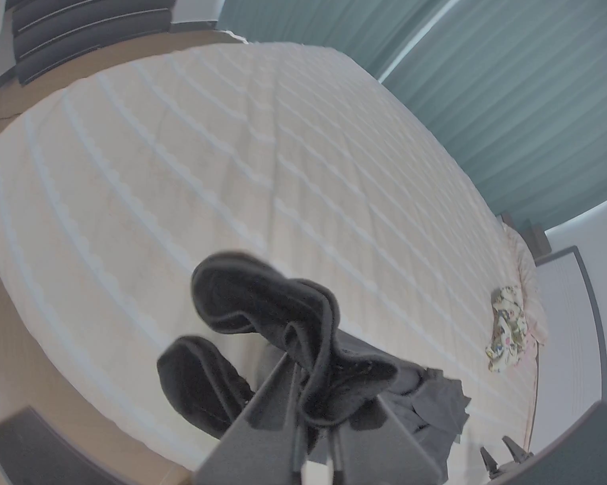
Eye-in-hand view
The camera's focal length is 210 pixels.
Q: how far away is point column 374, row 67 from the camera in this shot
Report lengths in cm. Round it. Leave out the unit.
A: 109
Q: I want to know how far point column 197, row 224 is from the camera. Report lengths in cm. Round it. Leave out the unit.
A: 23
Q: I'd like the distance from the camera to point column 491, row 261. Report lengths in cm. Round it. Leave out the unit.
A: 66
